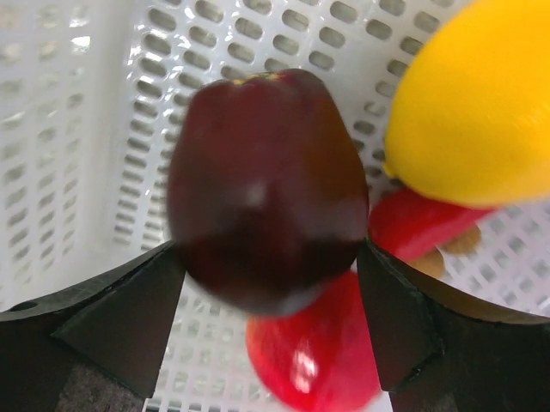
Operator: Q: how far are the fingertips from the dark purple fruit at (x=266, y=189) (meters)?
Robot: 0.051 m.
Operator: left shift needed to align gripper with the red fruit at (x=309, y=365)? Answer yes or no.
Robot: No.
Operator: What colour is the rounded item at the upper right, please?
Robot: Yellow
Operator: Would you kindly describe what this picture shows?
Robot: A gripper is around a dark, glossy, rounded item, with red and yellow fruit-like items and some small brown pieces in a white container with holes.
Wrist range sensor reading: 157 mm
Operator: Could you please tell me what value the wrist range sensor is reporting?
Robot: The wrist range sensor is reporting 157 mm.
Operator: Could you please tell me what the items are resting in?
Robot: A white perforated plastic basket
